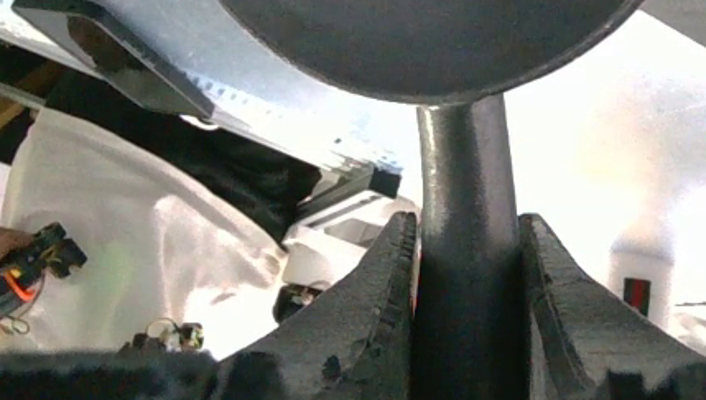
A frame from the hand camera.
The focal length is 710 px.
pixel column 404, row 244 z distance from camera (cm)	12.1
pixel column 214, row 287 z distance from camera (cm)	96.4
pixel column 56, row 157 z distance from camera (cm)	98.4
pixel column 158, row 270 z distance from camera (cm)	94.7
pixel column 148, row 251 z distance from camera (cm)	94.6
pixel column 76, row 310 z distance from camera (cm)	93.9
